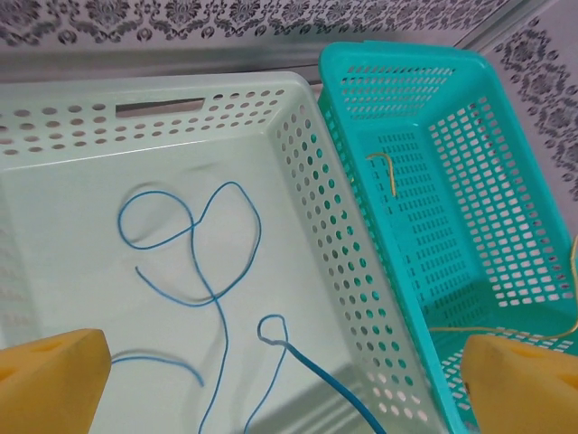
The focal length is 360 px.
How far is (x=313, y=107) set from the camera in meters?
0.308

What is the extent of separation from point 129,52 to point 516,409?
0.356 metres

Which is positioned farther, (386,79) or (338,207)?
(386,79)

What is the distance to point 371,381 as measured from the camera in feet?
1.076

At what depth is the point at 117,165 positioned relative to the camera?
30.0 cm

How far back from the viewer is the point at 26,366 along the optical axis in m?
0.070

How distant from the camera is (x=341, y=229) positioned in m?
0.313

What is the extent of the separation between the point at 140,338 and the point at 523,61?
26.17 inches

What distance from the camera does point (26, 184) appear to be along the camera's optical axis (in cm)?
26.6

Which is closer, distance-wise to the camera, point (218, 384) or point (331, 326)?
point (218, 384)

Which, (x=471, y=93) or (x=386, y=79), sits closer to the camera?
(x=386, y=79)

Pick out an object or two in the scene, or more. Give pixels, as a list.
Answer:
- looping blue cable (259,231)
- looping blue wires (205,274)

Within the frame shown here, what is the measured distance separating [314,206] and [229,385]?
17.2cm

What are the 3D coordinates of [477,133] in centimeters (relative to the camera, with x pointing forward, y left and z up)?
(43.4, -23.9, 10.6)

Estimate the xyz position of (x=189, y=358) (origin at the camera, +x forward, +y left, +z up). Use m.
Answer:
(0.283, 0.075, -0.111)

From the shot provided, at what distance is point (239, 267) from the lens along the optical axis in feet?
1.059

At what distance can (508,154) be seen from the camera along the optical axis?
41.2cm

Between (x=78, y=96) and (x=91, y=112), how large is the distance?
0.064 feet
